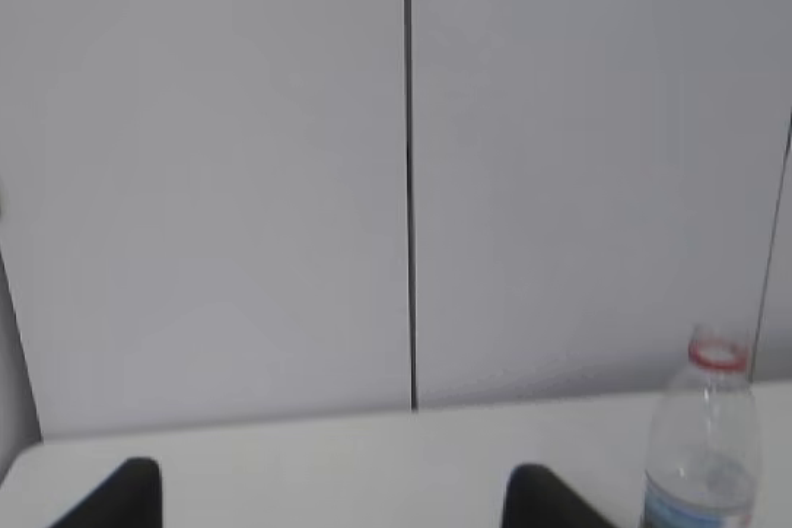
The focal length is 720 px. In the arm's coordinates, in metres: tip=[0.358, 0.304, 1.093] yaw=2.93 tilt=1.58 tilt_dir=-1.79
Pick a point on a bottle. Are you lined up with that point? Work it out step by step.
Bottle: pixel (702, 474)
Going straight down, the gripper lands: below the image
Gap right in the image: about 0.200 m
Gap up in the image: about 0.257 m
Image right, in the arm's axes = (cos(yaw), sin(yaw)) = (cos(2.93), sin(2.93)) = (-0.978, 0.210)
Image up, in the arm's axes = (-sin(yaw), cos(yaw)) = (-0.210, -0.978)
Move = gap right * image right + gap up * image up = 0.200 * (-0.978, 0.210) + 0.257 * (-0.210, -0.978) = (-0.250, -0.209) m
New position = tip + move = (0.358, 0.304) + (-0.250, -0.209) = (0.108, 0.095) m
Length of the move = sqrt((-0.250)^2 + (-0.209)^2) = 0.326 m
Lined up (within 0.02 m)? 0.326 >= 0.02, so no
